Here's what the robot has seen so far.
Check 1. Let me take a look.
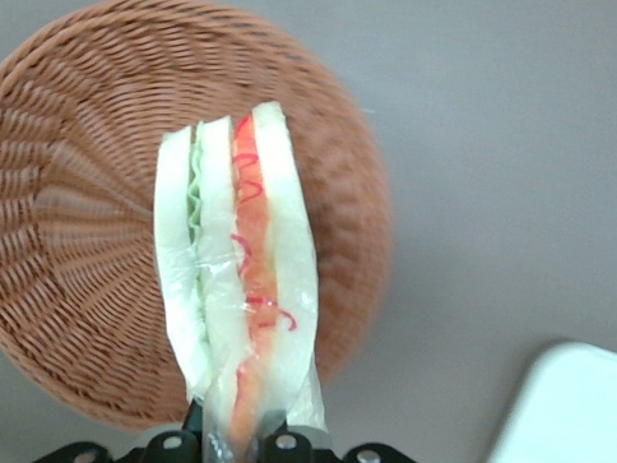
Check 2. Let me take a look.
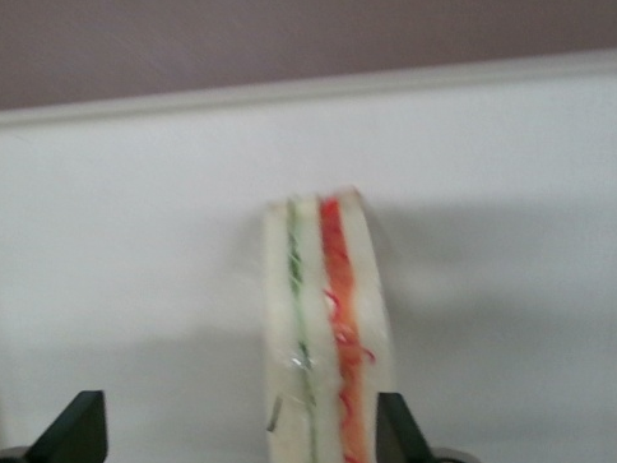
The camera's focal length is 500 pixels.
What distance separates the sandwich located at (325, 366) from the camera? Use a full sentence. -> The range from the camera to the sandwich located at (325, 366) is 19.9 centimetres.
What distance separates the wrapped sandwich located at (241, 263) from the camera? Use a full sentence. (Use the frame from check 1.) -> The camera sees the wrapped sandwich located at (241, 263) at a depth of 15.1 centimetres.
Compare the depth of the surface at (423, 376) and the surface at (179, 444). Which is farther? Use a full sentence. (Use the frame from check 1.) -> From the camera's viewpoint, the farther of the surface at (423, 376) and the surface at (179, 444) is the surface at (423, 376).
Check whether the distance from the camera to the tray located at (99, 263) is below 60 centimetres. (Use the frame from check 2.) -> yes
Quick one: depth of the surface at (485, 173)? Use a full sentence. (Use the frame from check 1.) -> Along the camera's viewing axis, the surface at (485, 173) is 36.7 centimetres out.
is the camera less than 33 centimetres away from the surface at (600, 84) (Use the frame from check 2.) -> yes
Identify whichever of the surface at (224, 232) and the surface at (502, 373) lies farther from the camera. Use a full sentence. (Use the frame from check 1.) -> Depth comparison of the surface at (224, 232) and the surface at (502, 373): the farther is the surface at (502, 373).
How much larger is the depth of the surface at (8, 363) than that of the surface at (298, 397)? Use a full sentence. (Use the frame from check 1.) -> Depth-wise, the surface at (8, 363) exceeds the surface at (298, 397) by 25.6 centimetres.
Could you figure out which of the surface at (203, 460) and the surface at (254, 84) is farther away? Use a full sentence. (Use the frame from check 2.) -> Depth comparison of the surface at (203, 460) and the surface at (254, 84): the farther is the surface at (203, 460).
